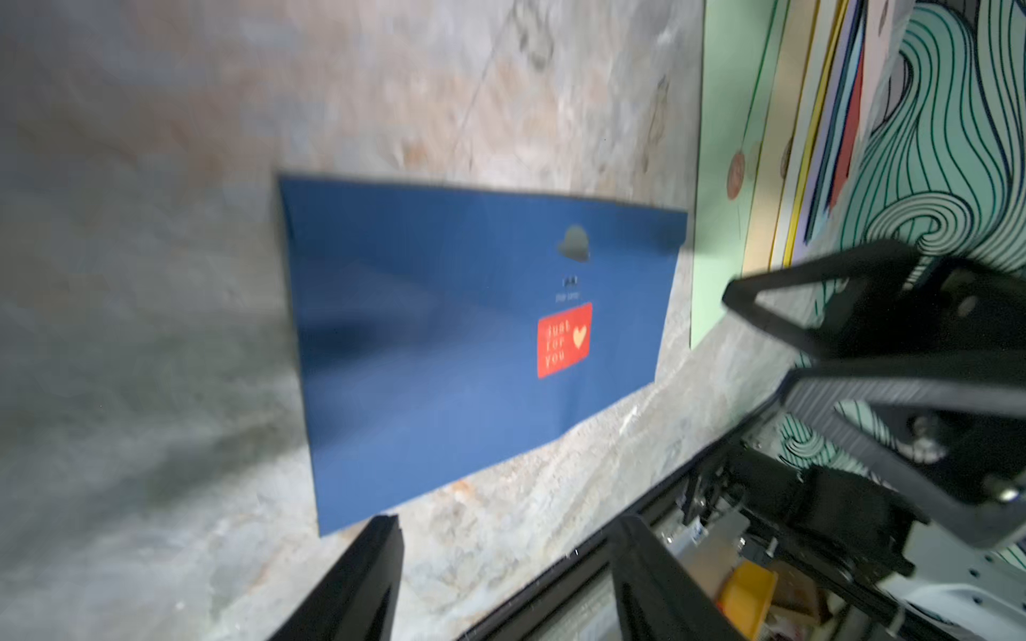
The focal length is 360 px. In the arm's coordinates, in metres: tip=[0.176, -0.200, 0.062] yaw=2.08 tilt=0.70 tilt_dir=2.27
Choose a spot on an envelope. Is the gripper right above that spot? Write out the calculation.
Envelope: pixel (444, 344)
Going straight down, the gripper lands at: (411, 427)
Error right in the picture ≈ 0.016 m
Error up in the picture ≈ 0.028 m
Picture right, in the arm's axes = (cos(yaw), sin(yaw)) = (cos(2.08), sin(2.08)) = (-0.487, 0.873)
Picture up, in the arm's axes = (-sin(yaw), cos(yaw)) = (-0.873, -0.487)
Move = error right × picture right + error up × picture up = 0.016 × (-0.487, 0.873) + 0.028 × (-0.873, -0.487) = (-0.032, 0.000) m
Goal = tip + move = (0.176, -0.200) + (-0.032, 0.000) = (0.144, -0.200) m
Length of the move = √((-0.032)² + 0.000²) = 0.032 m
Lined up (within 0.02 m)? 0.032 ≥ 0.02, so no
